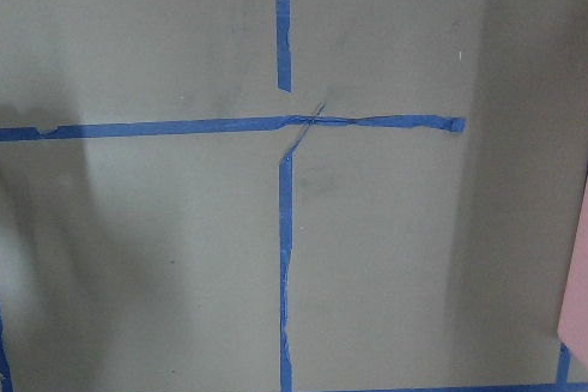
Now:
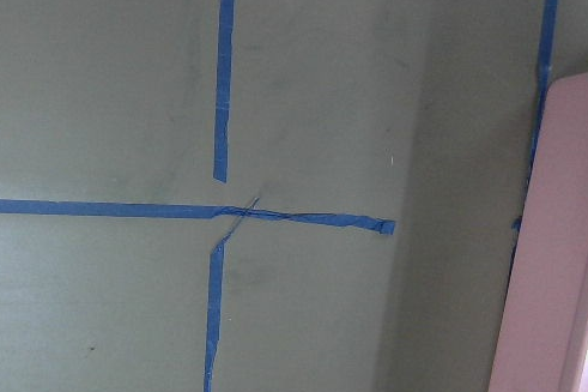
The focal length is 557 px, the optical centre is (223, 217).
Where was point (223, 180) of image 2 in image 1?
[287, 89]
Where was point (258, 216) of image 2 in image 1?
[324, 123]
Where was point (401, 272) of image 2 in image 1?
[473, 171]
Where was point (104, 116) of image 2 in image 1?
[167, 35]
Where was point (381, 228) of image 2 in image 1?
[451, 126]
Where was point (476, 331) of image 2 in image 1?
[552, 226]
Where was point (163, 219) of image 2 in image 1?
[231, 133]
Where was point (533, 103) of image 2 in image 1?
out of view
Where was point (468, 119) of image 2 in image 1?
[541, 4]
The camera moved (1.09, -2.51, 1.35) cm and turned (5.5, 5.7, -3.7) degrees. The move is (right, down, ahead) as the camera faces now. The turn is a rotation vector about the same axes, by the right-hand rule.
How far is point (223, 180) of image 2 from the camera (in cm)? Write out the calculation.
In image 1: (287, 89)
Lens distortion: small
With the camera's turn undone = (287, 89) rotated by (-5.5, -5.7, 3.7) degrees = (237, 147)
Shift in y = 147 − 180 = -33 px
Pixels from centre = 147 − 217 = -70 px
Depth = (focal length × move down − pixels from centre × move ahead) ÷ shift = (557 × (-2.51) − (-70) × 1.35) ÷ (-33) = (-1398.07 − (-94.5)) ÷ (-33) = -1303.57 ÷ (-33) = 39.5 cm
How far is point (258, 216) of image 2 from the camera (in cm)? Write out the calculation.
In image 1: (324, 123)
Lens distortion: small
With the camera's turn undone = (324, 123) rotated by (-5.5, -5.7, 3.7) degrees = (271, 183)
Shift in y = 183 − 216 = -33 px
Pixels from centre = 183 − 217 = -34 px
Depth = (focal length × move down − pixels from centre × move ahead) ÷ shift = (557 × (-2.51) − (-34) × 1.35) ÷ (-33) = (-1398.07 − (-45.9)) ÷ (-33) = -1352.17 ÷ (-33) = 41.0 cm
